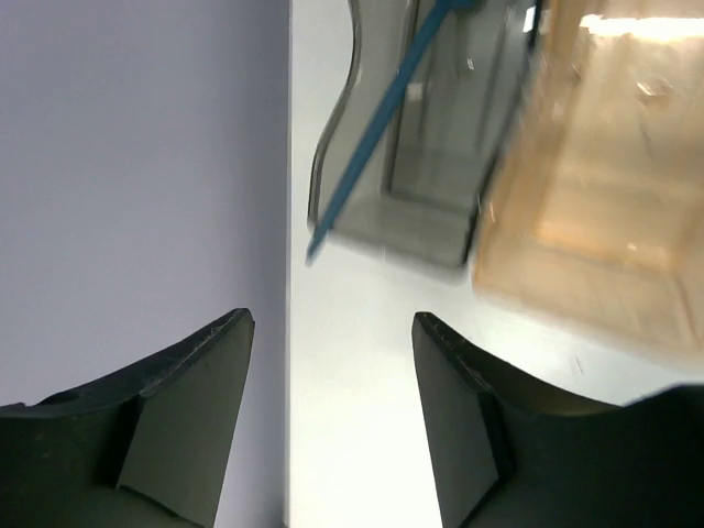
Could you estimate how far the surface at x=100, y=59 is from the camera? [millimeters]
203

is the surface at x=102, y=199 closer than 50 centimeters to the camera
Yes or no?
Yes

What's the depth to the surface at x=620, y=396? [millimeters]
214

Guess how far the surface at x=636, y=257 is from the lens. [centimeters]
19.0

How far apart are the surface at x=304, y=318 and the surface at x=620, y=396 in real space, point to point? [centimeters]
20.5

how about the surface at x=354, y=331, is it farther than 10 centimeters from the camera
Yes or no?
Yes

